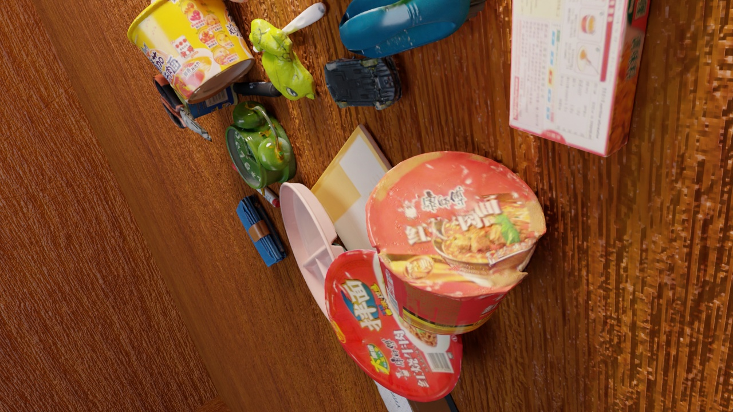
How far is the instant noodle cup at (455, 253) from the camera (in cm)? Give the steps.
Edges: (455, 151), (455, 334)
Physical size across the line of sight ≈ 15.5 cm
Size in pixels = 334 - 151 = 183 px
Focal length ≈ 530 px
Depth = focal length * physical size / size in pixels = 530 * 15.5 / 183 = 44.9 cm
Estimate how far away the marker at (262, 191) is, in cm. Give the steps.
Edges: (233, 163), (279, 207)
Physical size across the line of sight ≈ 11.1 cm
Size in pixels = sqrt((279 - 233)^2 + (207 - 163)^2) = 64 px
Depth = focal length * physical size / size in pixels = 530 * 11.1 / 64 = 91.9 cm
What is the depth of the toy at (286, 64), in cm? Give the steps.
Edges: (256, 18), (302, 97)
Physical size across the line of sight ≈ 10.7 cm
Size in pixels = sqrt((302 - 256)^2 + (97 - 18)^2) = 91 px
Depth = focal length * physical size / size in pixels = 530 * 10.7 / 91 = 62.3 cm
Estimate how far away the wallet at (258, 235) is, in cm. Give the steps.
Edges: (242, 198), (278, 262)
Physical size across the line of sight ≈ 13.8 cm
Size in pixels = sqrt((278 - 242)^2 + (262 - 198)^2) = 73 px
Depth = focal length * physical size / size in pixels = 530 * 13.8 / 73 = 100.2 cm
